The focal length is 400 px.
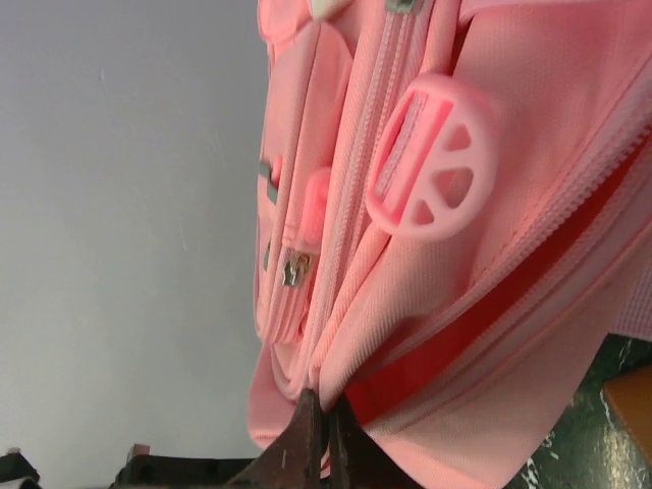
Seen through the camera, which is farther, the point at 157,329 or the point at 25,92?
the point at 157,329

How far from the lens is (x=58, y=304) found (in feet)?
2.191

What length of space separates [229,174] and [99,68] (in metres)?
0.251

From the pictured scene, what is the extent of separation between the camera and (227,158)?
70.6 centimetres

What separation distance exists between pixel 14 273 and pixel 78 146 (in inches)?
9.11

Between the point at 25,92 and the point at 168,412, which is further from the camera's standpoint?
the point at 168,412

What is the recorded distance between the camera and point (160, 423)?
2.392 feet

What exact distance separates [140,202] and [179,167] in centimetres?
9.0

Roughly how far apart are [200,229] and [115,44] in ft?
1.037

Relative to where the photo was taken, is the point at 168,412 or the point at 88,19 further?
the point at 168,412

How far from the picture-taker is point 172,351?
73.9 cm

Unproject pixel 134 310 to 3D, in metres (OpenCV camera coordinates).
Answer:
(-0.350, 0.110, 0.712)

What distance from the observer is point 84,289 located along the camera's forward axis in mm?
676

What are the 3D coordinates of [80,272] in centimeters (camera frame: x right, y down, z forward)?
(-42.1, 4.0, 66.8)

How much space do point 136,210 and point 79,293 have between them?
0.172 meters

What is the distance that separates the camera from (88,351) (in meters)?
0.708

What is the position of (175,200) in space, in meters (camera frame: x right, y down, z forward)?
(-0.270, -0.085, 0.696)

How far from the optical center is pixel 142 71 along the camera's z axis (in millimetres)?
625

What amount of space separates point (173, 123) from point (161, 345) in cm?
39.6

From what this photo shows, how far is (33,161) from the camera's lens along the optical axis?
2.012ft

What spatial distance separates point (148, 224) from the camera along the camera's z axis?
2.264 ft
